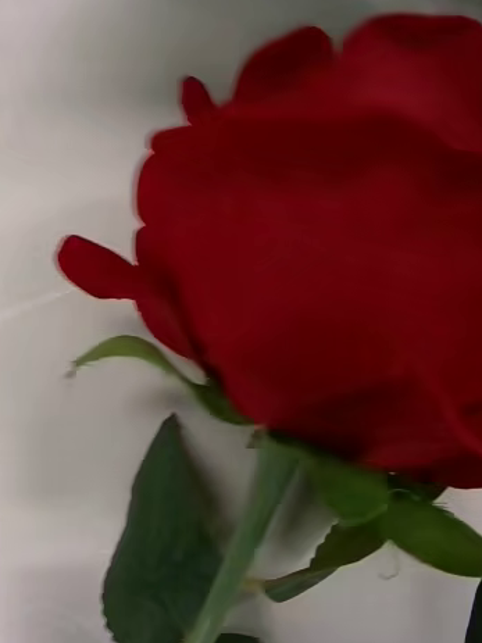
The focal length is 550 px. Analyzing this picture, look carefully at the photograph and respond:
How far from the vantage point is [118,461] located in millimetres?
133

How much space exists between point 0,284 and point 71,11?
0.219ft

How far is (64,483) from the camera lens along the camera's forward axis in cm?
13.1

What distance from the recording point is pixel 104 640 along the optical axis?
134 mm

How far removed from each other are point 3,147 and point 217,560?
11.2 centimetres

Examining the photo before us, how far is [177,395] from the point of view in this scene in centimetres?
13.4

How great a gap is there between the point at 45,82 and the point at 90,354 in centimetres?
6.5

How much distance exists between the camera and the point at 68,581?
13.2 centimetres

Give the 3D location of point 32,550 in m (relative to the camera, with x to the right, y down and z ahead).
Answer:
(-0.051, 0.056, 0.130)

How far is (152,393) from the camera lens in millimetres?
133

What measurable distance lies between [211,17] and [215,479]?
0.114 m

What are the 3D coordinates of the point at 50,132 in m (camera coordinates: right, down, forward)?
(-0.045, -0.045, 0.128)

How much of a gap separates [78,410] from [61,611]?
0.051 meters

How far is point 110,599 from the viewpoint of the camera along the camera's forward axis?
12.9cm

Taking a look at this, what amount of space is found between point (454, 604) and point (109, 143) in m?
0.150

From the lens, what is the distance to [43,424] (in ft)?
0.426

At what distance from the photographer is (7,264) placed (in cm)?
12.7

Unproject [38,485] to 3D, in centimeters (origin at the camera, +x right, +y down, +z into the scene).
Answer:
(-4.9, 4.0, 13.0)
